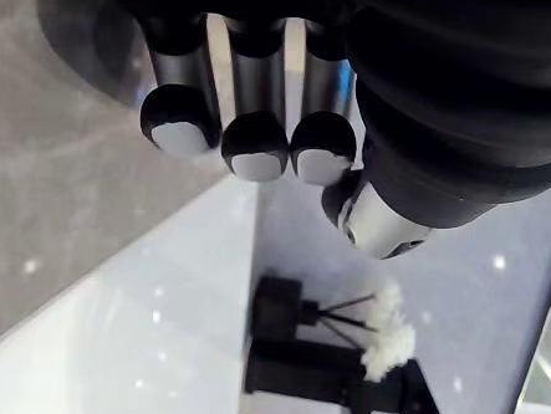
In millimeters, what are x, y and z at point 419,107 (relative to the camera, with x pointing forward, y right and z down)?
(55, 22, -15)

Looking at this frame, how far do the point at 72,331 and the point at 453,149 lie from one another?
0.261m

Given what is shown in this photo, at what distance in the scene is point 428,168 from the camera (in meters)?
0.065

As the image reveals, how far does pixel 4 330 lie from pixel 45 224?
33 mm

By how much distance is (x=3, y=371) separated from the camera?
202 millimetres

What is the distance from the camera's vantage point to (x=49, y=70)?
0.121m

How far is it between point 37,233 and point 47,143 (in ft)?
0.087

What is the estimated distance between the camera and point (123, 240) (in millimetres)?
152

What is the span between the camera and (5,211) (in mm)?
92

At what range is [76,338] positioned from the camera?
0.250 m

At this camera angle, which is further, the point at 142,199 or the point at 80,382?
the point at 80,382

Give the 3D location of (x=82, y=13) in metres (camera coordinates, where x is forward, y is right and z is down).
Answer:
(0.118, -0.060, -0.061)

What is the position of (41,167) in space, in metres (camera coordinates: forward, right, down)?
(0.098, -0.060, -0.010)

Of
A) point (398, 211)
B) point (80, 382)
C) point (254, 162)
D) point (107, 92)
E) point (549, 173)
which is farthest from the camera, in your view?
point (80, 382)

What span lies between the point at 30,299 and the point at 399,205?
4.32 inches

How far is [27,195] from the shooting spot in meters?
0.097

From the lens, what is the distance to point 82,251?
0.129 m

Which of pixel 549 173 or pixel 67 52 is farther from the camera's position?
pixel 67 52

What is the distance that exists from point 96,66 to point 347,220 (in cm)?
10.5

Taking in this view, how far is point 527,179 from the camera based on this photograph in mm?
62

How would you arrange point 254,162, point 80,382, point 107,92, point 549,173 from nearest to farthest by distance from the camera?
point 549,173 < point 254,162 < point 107,92 < point 80,382

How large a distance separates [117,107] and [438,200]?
0.321ft
